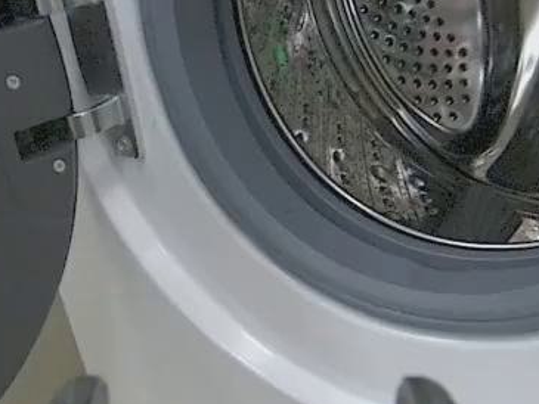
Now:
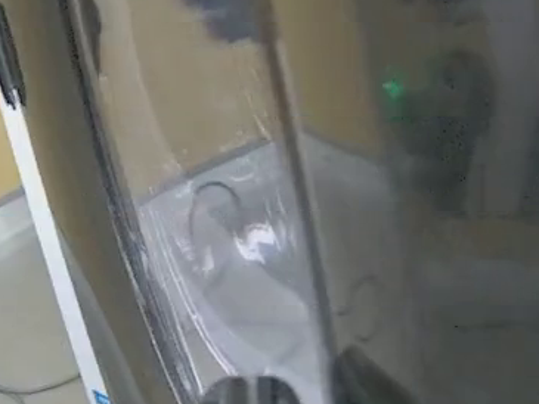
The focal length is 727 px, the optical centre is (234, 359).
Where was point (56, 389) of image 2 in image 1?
out of view
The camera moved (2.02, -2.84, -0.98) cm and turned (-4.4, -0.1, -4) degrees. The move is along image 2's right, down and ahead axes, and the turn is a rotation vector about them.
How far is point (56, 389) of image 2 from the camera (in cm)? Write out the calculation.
Match in image 1: out of view, so can't triangulate
Estimated depth ≈ 91.7 cm
